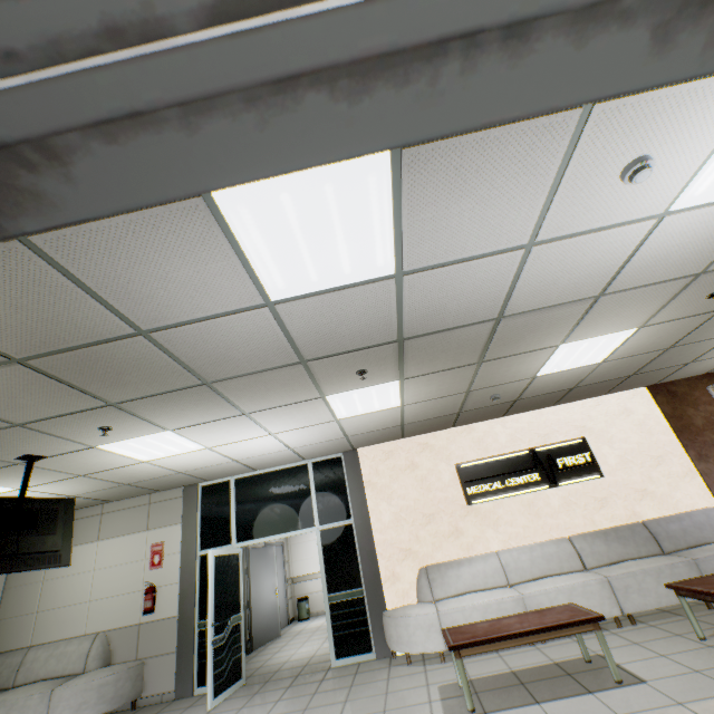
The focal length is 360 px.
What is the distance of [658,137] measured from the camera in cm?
205

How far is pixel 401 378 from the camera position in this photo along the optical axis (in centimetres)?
446

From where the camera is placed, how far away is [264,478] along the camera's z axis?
7.17 m

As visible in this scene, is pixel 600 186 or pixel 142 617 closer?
pixel 600 186

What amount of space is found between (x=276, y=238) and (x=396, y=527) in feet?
19.1

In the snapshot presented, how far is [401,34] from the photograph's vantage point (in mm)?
417

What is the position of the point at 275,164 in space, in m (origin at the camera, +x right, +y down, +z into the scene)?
(-0.13, -0.30, 0.55)

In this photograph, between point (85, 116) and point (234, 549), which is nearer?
point (85, 116)

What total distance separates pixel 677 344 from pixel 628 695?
4.39 m

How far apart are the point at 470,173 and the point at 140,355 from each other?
2.83 m

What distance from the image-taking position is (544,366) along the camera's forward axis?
4.98m

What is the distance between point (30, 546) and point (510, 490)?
7002mm

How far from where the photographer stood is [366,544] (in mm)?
6320

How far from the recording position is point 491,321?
141 inches

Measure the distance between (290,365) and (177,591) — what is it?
5.59 meters

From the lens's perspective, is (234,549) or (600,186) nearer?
(600,186)

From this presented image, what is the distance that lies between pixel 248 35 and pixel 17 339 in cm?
316

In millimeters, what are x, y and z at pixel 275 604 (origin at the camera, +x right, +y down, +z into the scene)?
(-2083, 6278, 9070)

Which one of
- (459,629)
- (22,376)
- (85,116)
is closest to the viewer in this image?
(85,116)

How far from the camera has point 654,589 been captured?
4.87m

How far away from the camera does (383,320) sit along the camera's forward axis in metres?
3.20

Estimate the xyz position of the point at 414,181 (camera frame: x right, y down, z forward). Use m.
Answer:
(0.32, -0.99, 2.00)

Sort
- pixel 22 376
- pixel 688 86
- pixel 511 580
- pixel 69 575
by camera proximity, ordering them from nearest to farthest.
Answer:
pixel 688 86
pixel 22 376
pixel 511 580
pixel 69 575
